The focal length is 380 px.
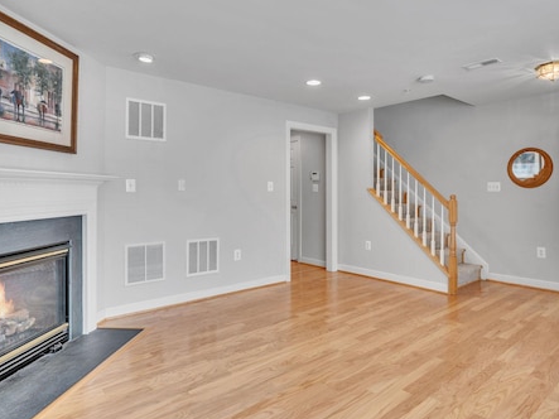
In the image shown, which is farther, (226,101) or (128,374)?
(226,101)

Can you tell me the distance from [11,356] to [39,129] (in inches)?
60.7

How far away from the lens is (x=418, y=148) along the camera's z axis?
19.2 feet

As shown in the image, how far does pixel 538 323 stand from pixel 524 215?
5.85 feet

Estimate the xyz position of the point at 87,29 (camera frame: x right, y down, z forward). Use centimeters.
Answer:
(-138, -130, 275)

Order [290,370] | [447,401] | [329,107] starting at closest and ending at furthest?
[447,401], [290,370], [329,107]

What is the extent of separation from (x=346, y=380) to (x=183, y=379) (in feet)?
3.44

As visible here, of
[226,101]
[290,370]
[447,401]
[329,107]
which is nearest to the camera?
[447,401]

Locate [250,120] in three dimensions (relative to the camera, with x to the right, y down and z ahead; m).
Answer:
(-0.35, -1.10, 4.62)

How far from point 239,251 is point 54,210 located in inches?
83.5

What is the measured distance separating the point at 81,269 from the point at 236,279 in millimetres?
1756

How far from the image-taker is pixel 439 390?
2.34 metres

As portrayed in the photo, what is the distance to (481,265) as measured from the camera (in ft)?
17.0

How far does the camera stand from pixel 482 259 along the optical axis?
5203 millimetres

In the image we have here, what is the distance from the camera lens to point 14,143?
255 cm

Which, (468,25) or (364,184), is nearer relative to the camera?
(468,25)

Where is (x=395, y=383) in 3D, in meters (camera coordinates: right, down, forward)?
(0.74, 1.09, 2.44)

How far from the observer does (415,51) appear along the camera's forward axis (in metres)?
3.02

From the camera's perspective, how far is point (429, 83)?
12.9ft

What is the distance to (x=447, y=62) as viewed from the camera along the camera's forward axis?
10.7ft

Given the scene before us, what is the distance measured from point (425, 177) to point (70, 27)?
492 centimetres

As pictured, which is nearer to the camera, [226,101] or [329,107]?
[226,101]

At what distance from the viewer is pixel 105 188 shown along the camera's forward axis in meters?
3.64
